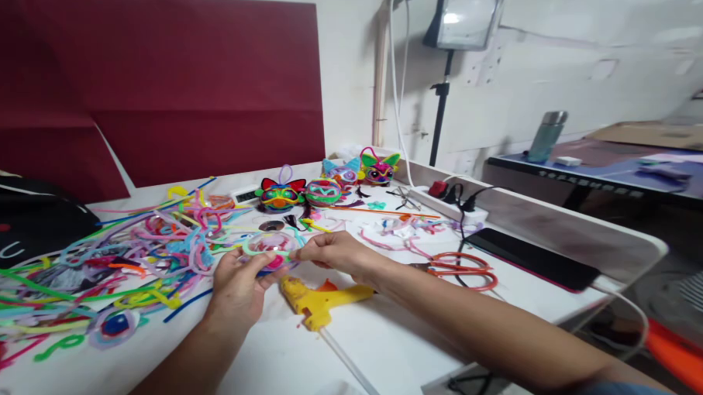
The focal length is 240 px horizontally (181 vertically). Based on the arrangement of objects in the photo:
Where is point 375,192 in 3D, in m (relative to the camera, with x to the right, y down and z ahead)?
(0.060, -0.019, 0.668)

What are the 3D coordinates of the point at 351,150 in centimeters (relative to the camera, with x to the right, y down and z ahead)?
(-0.5, -18.8, 73.2)

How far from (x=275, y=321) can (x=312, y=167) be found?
0.49 meters

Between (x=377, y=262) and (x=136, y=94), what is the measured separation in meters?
0.67

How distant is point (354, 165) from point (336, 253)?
44.3cm

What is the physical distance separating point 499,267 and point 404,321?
0.19 metres

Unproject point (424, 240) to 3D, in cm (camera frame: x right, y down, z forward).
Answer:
(13.0, 10.4, 46.2)

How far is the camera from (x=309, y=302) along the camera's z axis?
309mm

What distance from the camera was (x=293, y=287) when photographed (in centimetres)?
33.2

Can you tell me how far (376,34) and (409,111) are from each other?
281 mm

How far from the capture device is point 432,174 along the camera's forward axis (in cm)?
66.1

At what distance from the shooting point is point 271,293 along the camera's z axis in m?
0.35

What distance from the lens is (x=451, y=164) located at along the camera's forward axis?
101.7 centimetres

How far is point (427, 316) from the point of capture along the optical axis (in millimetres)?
261

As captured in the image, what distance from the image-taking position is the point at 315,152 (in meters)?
0.74

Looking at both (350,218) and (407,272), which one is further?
(350,218)

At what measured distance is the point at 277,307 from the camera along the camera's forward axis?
32.4cm

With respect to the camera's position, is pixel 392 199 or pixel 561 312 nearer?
pixel 561 312

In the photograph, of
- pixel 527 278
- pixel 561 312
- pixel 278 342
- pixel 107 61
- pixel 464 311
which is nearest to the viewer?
pixel 464 311

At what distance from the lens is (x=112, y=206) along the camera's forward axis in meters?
0.51

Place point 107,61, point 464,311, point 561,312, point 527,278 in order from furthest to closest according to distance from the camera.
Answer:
point 107,61 > point 527,278 > point 561,312 > point 464,311

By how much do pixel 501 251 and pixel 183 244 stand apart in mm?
589

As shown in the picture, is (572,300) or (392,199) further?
(392,199)
